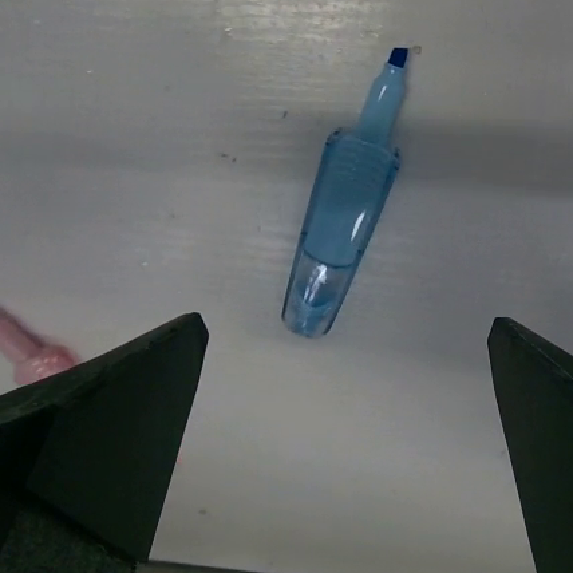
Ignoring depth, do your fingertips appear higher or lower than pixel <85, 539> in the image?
higher

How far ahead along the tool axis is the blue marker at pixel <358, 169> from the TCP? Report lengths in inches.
2.3 inches

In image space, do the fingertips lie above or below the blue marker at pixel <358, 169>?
below

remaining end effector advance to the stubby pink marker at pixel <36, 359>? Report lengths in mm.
34 millimetres

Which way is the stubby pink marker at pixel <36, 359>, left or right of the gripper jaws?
left

